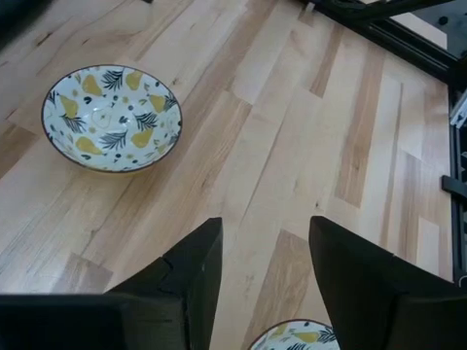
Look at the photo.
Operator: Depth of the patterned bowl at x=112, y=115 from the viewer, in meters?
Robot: Around 0.334 m
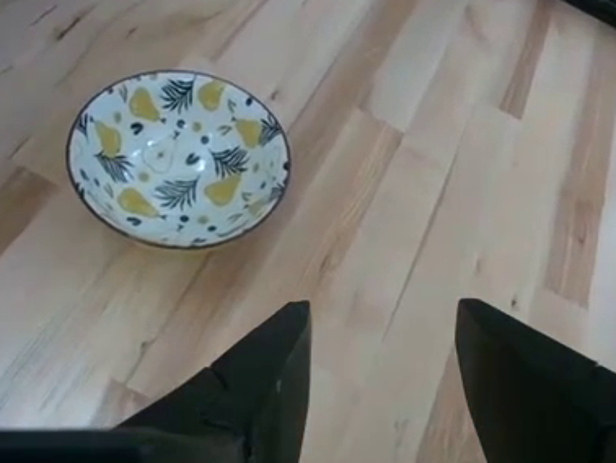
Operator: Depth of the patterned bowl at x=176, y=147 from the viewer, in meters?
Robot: Around 0.343 m
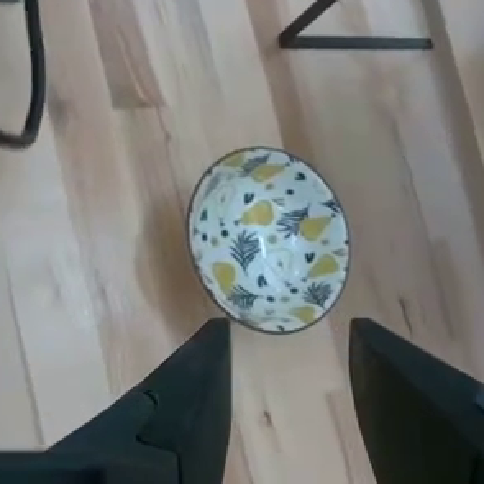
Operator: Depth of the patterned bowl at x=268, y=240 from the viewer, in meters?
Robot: Around 0.389 m
